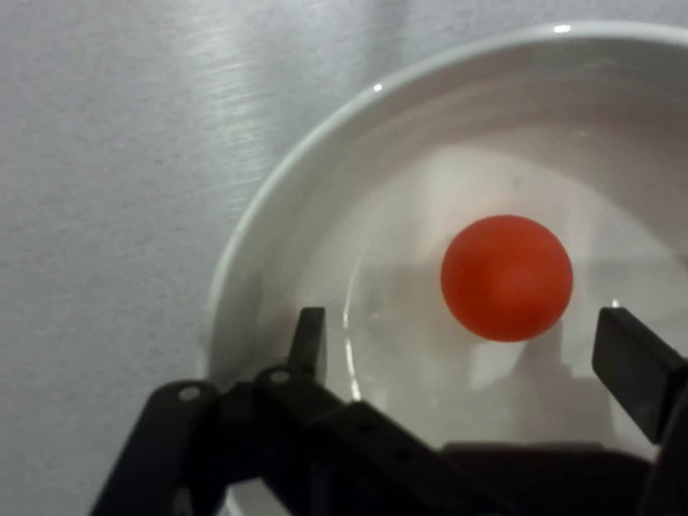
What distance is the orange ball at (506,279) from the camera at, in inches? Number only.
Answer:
6.2
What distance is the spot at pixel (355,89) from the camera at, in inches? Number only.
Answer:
7.4
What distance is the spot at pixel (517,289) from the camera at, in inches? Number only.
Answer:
6.2
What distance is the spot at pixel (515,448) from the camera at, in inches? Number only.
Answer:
3.8
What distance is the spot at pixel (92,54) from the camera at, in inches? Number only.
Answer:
7.7
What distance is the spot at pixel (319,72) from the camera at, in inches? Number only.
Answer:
7.4
